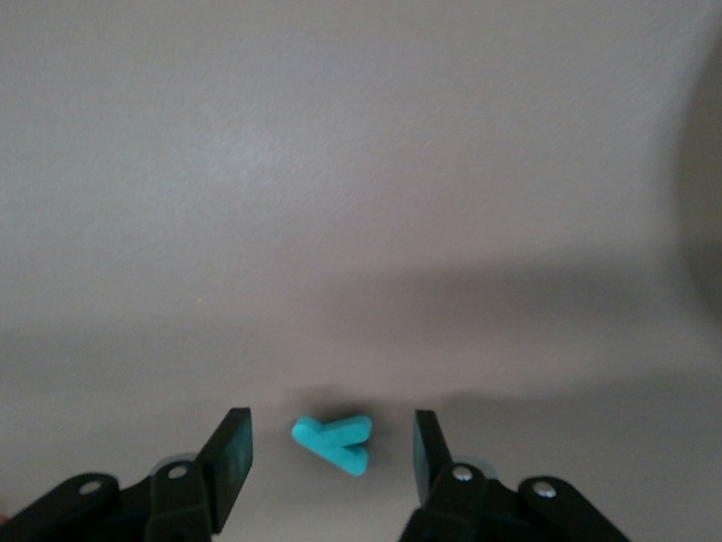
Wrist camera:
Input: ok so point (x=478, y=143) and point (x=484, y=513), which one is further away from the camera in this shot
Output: Point (x=478, y=143).
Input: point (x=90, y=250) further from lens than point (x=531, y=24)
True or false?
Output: True.
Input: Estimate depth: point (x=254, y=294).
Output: 18.8 centimetres.
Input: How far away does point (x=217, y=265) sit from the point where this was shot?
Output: 18.9 centimetres.
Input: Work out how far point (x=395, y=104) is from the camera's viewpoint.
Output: 17.3 centimetres.
